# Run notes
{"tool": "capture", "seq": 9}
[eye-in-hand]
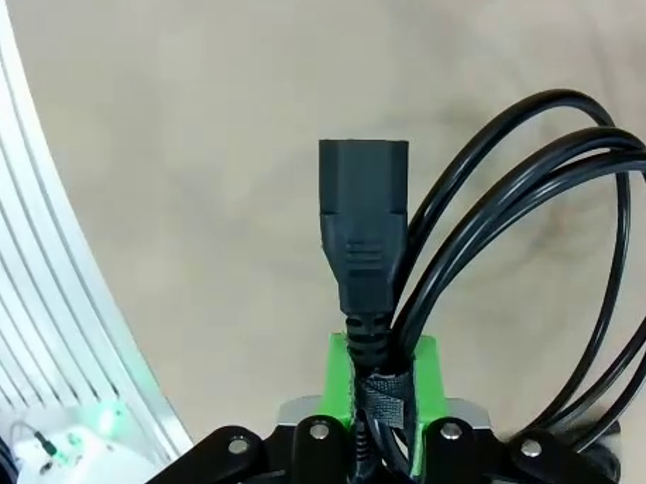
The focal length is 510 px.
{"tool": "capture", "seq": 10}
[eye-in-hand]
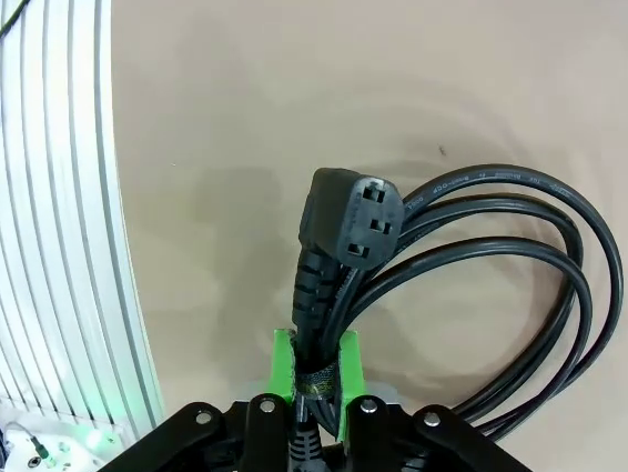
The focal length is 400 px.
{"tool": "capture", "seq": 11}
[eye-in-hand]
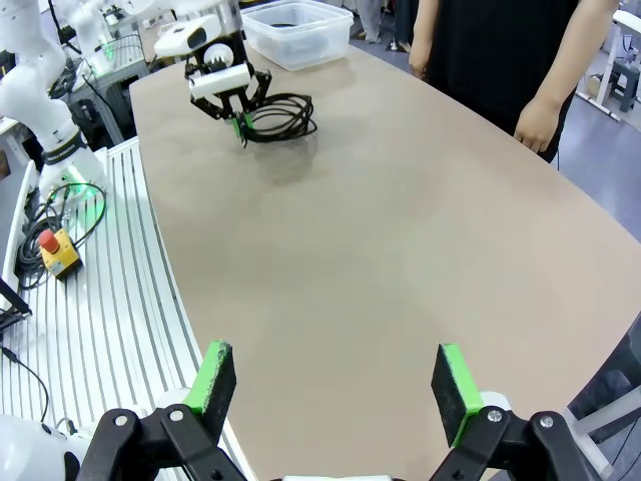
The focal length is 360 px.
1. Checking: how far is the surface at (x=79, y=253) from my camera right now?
0.687 meters
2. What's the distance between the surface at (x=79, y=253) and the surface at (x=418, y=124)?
0.756 meters
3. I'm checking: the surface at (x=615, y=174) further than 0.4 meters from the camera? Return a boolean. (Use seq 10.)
false
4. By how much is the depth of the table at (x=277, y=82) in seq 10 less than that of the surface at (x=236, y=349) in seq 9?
0.138 meters
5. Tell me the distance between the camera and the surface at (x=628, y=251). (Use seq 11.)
0.394 meters
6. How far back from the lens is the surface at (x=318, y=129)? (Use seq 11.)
0.614 meters
